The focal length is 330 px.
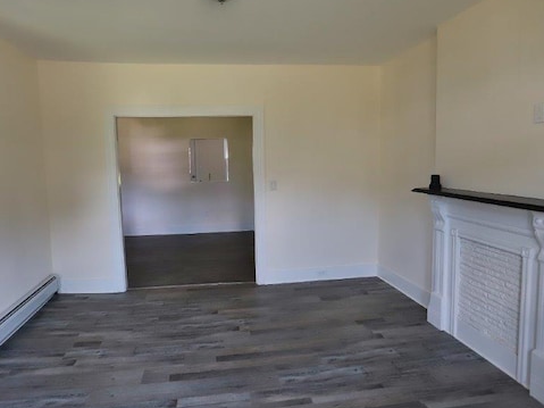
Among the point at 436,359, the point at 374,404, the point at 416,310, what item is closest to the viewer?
the point at 374,404

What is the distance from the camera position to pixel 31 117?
3.05 metres

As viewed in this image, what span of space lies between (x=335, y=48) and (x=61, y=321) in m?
3.57

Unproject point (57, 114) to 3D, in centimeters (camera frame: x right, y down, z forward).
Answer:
(-225, -94, 326)

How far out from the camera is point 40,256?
3.19 meters

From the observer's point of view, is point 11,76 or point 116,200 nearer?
point 11,76

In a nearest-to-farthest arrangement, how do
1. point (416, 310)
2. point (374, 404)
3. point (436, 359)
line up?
point (374, 404) → point (436, 359) → point (416, 310)

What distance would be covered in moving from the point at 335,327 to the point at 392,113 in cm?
229

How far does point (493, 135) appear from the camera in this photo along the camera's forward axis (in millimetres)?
2262

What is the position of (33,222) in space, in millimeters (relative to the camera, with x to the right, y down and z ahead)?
(-2314, 174, 3057)

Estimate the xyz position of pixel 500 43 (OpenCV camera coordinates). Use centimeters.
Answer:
(147, -104, 216)

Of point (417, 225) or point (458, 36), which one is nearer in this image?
point (458, 36)

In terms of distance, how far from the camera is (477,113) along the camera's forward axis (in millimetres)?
2365

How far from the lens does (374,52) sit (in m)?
3.25

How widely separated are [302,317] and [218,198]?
14.0 feet

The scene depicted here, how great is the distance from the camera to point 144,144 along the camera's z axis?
652 centimetres

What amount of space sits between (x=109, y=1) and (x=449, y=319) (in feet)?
11.2

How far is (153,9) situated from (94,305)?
2.79 m

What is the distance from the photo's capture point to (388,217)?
3805 millimetres

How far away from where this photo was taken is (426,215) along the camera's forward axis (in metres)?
3.17

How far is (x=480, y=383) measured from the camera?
2.20m

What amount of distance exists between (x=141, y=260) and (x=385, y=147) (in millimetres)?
3728

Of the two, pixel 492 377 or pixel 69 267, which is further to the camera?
pixel 69 267
